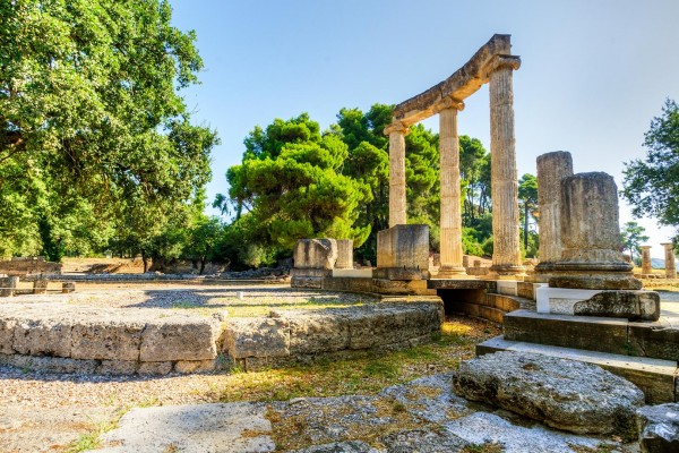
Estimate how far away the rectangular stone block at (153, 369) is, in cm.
405.5
